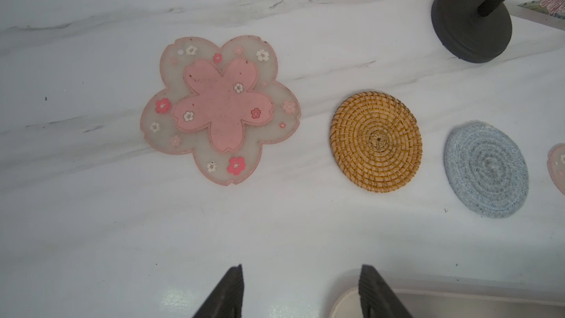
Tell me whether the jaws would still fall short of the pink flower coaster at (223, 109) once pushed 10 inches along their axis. no
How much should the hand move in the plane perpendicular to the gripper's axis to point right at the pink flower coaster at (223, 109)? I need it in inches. 3.1 inches to the left, 0.5 inches up
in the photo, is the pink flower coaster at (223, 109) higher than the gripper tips yes
